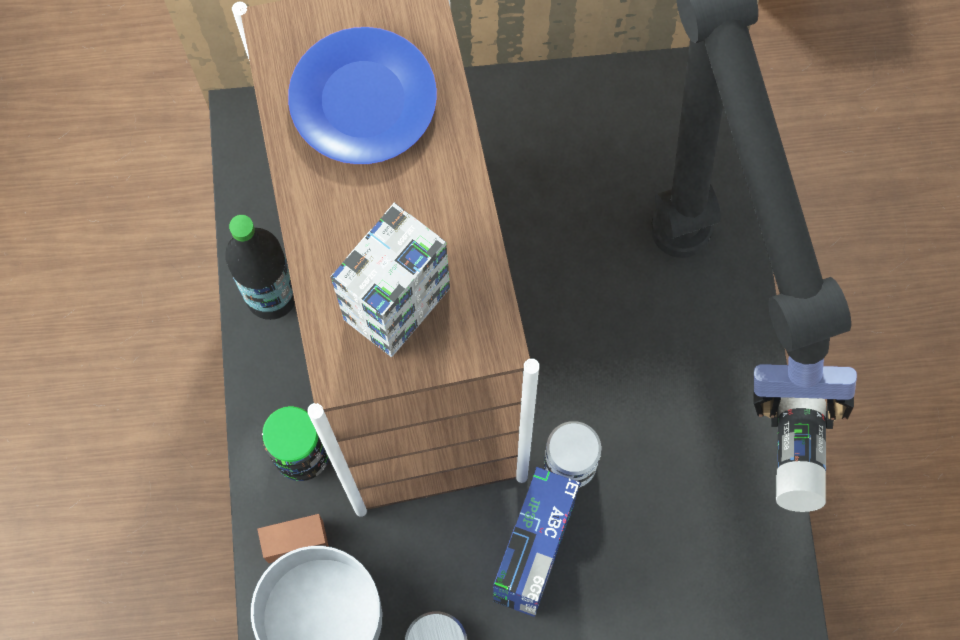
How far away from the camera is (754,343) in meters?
2.403

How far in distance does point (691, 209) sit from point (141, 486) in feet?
4.190

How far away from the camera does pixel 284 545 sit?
2272 mm

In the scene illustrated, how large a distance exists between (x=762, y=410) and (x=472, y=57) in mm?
738

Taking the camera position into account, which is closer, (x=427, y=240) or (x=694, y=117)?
(x=427, y=240)

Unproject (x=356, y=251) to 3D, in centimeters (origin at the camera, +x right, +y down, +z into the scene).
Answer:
(-12.0, -6.6, 162.6)

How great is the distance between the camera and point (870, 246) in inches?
125.71

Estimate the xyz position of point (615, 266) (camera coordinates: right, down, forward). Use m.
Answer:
(0.197, -0.078, 2.437)

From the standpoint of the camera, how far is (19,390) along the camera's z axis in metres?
3.128

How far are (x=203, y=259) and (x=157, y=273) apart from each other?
9.1cm

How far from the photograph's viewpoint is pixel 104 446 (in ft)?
10.162

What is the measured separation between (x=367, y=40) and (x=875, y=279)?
1.609 m

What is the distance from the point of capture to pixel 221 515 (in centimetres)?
306.0

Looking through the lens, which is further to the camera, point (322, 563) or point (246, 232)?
point (322, 563)

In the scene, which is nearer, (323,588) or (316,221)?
(316,221)

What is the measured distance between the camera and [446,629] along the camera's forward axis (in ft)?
7.414

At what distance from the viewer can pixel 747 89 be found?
1875 millimetres
